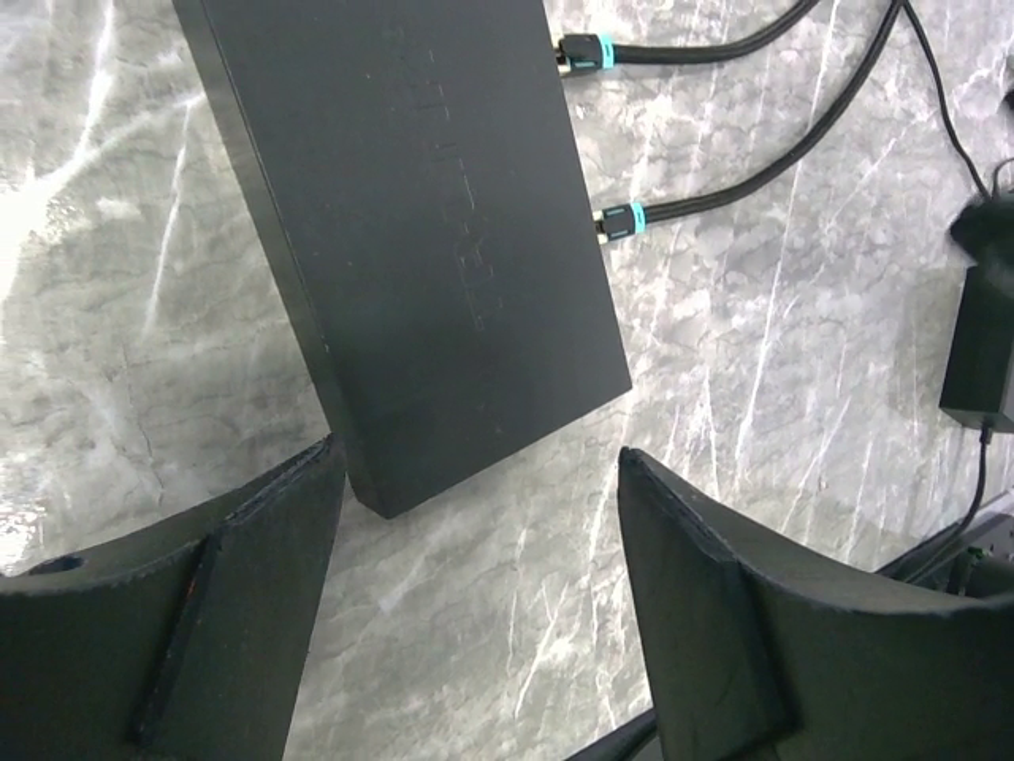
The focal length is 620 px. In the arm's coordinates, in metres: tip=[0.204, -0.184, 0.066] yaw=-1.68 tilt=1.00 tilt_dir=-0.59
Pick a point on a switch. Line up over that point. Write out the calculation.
Switch: pixel (430, 222)
Where the gripper would land: (419, 443)
Offset right in the image ≈ 0.001 m
Offset up in the image ≈ 0.062 m
Image right, in the arm's axes = (cos(yaw), sin(yaw)) = (cos(-1.68), sin(-1.68)) = (-0.109, -0.994)
Image up, in the arm's axes = (-sin(yaw), cos(yaw)) = (0.994, -0.109)
Move = offset right · image right + offset up · image up = 0.001 · (-0.109, -0.994) + 0.062 · (0.994, -0.109) = (0.062, -0.008) m
Goal = tip + move = (0.204, -0.184) + (0.062, -0.008) = (0.266, -0.192) m
Length of the move = √(0.062² + (-0.008)²) = 0.063 m
Lined up to begin with (within 0.02 m)? 0.063 ≥ 0.02, so no
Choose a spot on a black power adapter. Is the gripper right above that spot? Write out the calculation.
Black power adapter: pixel (981, 340)
Where the gripper would land: (419, 443)
Offset right in the image ≈ 0.419 m
Offset up in the image ≈ 0.040 m
Image right, in the arm's axes = (cos(yaw), sin(yaw)) = (cos(-1.68), sin(-1.68)) = (-0.109, -0.994)
Image up, in the arm's axes = (-sin(yaw), cos(yaw)) = (0.994, -0.109)
Move = offset right · image right + offset up · image up = 0.419 · (-0.109, -0.994) + 0.040 · (0.994, -0.109) = (-0.006, -0.421) m
Goal = tip + move = (0.204, -0.184) + (-0.006, -0.421) = (0.198, -0.605) m
Length of the move = √((-0.006)² + (-0.421)²) = 0.421 m
Lined up (within 0.02 m)? 0.421 ≥ 0.02, so no
